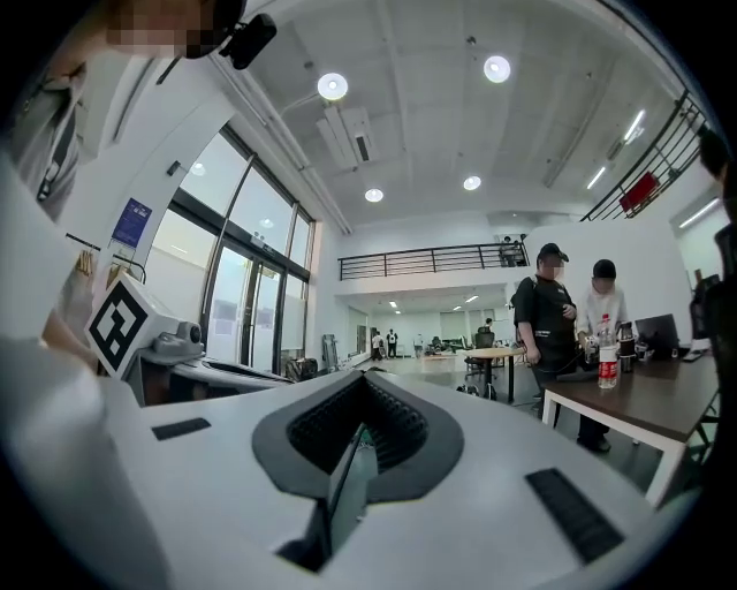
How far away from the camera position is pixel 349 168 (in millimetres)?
4629

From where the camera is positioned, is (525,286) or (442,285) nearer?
(525,286)

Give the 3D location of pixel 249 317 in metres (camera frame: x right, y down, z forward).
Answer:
(-2.078, 0.539, 2.817)

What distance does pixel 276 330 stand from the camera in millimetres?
3469

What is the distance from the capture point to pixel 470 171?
14.396ft

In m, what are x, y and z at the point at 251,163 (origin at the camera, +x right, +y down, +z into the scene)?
(-2.275, -2.540, 2.722)

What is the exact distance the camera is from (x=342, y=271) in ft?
19.670

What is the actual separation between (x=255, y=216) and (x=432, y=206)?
18.196 feet

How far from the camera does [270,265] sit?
339.5 centimetres

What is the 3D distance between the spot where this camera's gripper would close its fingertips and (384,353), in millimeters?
7411

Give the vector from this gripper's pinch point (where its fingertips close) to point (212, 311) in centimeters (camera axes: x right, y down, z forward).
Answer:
(-227.7, 30.8, 202.7)

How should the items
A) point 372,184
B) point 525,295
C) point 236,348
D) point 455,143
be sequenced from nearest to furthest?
point 525,295
point 236,348
point 455,143
point 372,184

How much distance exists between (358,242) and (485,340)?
194.67 inches

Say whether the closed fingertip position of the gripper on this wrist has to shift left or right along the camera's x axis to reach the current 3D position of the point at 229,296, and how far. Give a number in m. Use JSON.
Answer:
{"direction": "left", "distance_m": 2.210}

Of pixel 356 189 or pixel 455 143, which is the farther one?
pixel 356 189

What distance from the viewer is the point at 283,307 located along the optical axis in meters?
3.770

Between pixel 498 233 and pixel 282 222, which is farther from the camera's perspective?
pixel 498 233

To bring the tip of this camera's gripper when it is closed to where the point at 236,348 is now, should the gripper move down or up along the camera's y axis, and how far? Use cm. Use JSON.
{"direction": "down", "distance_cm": 98.5}

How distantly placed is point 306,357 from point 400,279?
3.496 m

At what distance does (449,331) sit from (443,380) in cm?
406.4

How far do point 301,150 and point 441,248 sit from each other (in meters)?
4.762

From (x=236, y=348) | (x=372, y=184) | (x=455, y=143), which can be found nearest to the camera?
(x=236, y=348)

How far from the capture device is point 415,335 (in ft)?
23.170

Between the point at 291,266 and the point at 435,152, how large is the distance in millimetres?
5070

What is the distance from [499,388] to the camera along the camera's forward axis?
94.05 inches

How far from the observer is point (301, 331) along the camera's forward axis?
4.315m

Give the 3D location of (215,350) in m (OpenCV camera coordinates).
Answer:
(-2.267, 0.969, 2.113)
